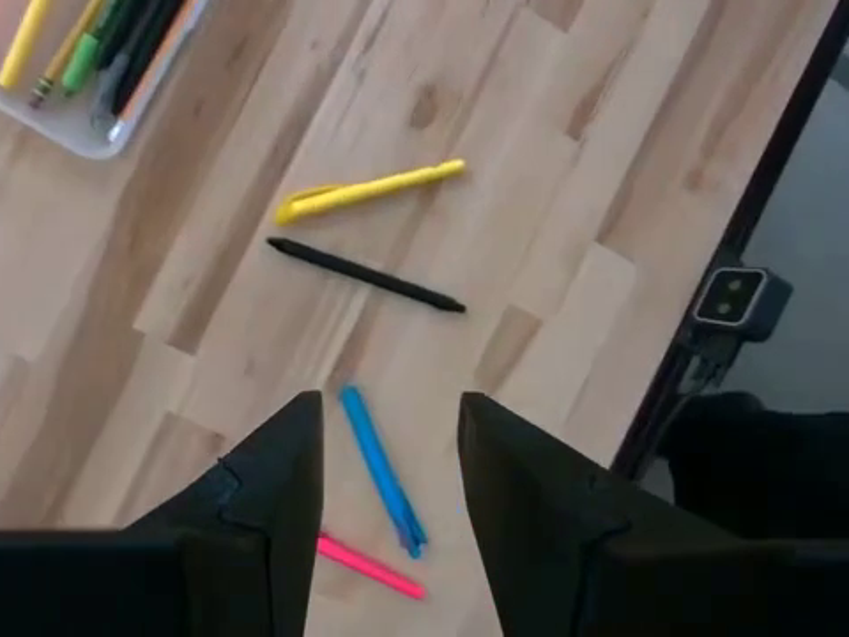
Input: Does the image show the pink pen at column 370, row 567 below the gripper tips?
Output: yes
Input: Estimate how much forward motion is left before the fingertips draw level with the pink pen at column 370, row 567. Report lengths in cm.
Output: ~22.6 cm
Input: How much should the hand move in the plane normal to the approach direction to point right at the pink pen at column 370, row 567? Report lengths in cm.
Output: 0.6 cm to the right, 24.6 cm down
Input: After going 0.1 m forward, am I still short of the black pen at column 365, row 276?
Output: yes
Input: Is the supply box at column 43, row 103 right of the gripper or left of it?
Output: left
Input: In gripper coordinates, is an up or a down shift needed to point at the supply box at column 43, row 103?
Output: up
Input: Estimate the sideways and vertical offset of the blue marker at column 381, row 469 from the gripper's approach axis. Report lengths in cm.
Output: 1.3 cm to the right, 17.6 cm down
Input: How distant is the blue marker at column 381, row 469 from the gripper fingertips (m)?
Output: ~0.300 m
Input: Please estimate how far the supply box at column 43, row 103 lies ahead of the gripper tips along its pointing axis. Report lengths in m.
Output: ~0.280 m
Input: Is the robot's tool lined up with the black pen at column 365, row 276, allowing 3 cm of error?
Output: no
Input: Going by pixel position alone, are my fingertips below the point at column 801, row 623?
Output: no
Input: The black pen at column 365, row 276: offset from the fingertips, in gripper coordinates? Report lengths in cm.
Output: 0.1 cm to the right, 4.9 cm down, 28.5 cm forward
